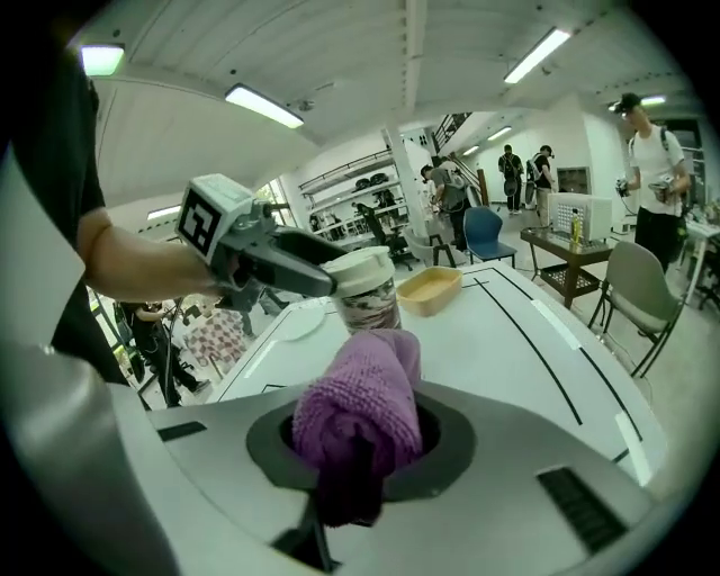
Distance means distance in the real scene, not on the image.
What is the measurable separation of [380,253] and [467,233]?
1.910m

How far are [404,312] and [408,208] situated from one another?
127.23 inches

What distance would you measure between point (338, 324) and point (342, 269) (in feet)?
1.020

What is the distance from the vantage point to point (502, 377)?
0.189m

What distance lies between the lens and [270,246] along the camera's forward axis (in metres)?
0.168

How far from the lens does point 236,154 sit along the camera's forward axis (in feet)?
6.915

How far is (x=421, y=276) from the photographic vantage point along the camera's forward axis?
1.544ft

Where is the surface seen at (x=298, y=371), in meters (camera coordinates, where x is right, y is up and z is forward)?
(-0.137, -0.173, 0.333)

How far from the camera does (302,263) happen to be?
165mm

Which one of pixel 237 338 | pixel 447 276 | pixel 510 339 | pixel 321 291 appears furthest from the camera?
pixel 237 338

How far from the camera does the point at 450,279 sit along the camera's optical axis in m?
0.437

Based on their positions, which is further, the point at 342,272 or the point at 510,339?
the point at 510,339

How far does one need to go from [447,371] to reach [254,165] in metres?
4.501

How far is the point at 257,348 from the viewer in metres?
0.464

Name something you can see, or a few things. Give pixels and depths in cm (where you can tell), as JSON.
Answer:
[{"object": "cup", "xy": [367, 295], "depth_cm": 17.7}, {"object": "cloth", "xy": [365, 404]}]

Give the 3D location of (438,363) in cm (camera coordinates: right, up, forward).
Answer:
(12.4, -12.0, 25.5)

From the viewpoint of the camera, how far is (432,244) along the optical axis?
179.8 centimetres

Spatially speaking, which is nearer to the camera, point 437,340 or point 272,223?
point 272,223
